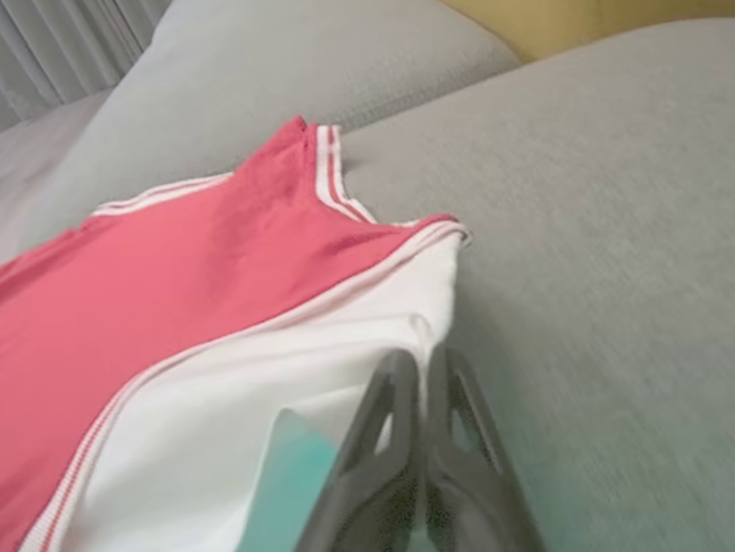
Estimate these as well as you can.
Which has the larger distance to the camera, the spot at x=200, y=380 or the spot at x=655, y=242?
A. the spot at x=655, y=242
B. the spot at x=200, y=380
A. the spot at x=655, y=242

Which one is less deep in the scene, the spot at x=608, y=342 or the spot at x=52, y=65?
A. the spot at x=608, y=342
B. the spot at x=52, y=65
A. the spot at x=608, y=342

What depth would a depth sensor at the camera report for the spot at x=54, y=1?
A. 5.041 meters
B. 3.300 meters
B. 3.300 meters

